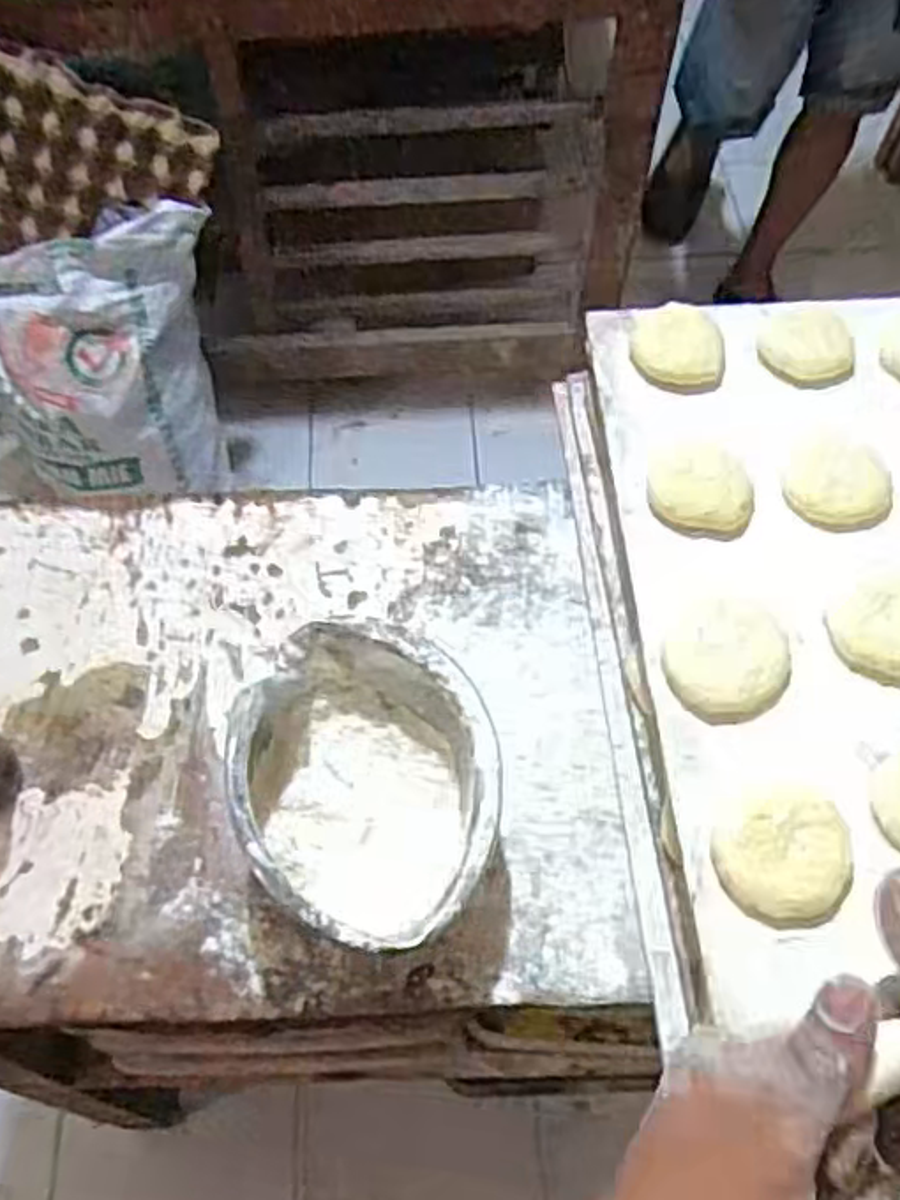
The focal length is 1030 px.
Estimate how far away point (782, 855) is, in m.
0.543
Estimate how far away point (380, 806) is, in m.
0.574
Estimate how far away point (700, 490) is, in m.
0.673
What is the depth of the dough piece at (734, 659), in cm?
62.2
